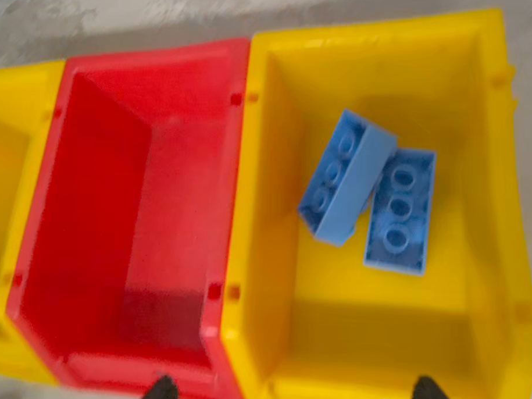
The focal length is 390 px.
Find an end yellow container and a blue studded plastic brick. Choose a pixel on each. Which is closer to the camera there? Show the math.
End yellow container: pixel (337, 330), depth ≈ 22.6 cm
Blue studded plastic brick: pixel (360, 146), depth ≈ 20.1 cm
Comparison: 20.1 < 22.6
Closer: blue studded plastic brick
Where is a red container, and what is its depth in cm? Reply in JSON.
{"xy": [116, 294], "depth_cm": 26.4}
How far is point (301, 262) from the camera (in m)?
0.242
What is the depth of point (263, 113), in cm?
19.4
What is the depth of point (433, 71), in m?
0.202
